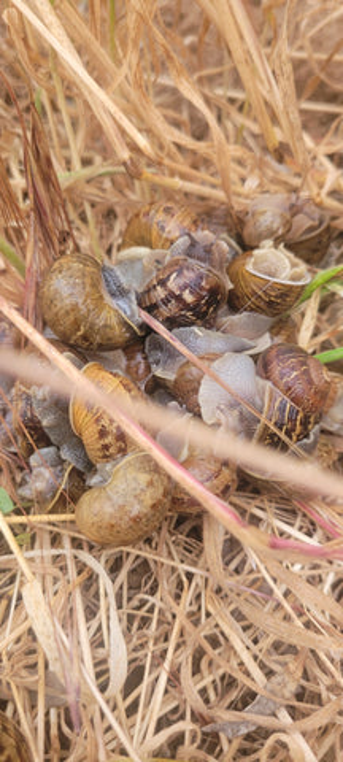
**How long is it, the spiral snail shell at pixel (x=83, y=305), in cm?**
3.0 centimeters

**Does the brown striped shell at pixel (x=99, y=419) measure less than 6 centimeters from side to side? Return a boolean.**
true

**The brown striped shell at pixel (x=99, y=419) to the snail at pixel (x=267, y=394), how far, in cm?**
5.0 centimeters

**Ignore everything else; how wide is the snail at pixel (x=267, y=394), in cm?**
2.8 centimeters

